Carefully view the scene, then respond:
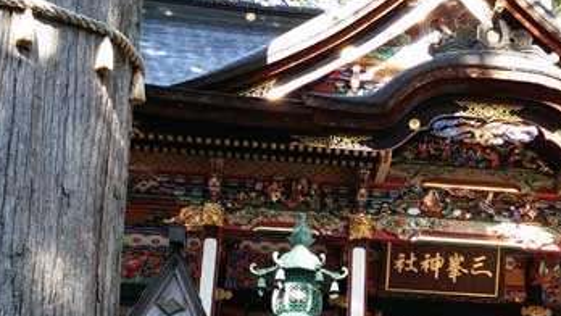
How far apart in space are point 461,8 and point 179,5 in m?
6.60

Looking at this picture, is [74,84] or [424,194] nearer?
[74,84]

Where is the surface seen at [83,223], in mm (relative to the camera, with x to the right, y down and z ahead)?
(-755, 256, 4350)

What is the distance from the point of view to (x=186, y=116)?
12.0m

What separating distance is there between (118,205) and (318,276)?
5442 millimetres

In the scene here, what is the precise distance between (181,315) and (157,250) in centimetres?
1009

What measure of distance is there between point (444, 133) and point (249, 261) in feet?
10.6

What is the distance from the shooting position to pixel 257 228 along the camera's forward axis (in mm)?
12930

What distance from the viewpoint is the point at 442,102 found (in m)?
12.2

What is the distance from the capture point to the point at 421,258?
14.3 m

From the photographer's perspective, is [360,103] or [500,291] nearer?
[360,103]

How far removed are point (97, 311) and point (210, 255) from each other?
8324 mm

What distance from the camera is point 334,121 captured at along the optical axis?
11864 millimetres

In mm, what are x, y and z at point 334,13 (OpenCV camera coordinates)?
(651, -1704, 13153)

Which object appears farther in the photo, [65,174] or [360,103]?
[360,103]

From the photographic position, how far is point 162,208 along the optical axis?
1343 cm

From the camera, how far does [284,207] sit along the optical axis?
13.0 m

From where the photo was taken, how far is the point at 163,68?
1507 centimetres

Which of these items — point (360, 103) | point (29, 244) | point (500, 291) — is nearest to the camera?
point (29, 244)

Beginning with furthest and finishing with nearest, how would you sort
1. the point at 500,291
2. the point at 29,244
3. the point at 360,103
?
the point at 500,291, the point at 360,103, the point at 29,244

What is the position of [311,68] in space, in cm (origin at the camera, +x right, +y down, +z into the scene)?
(39, -107, 1327)

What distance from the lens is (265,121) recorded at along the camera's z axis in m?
12.0

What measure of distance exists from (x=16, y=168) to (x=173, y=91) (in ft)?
25.0
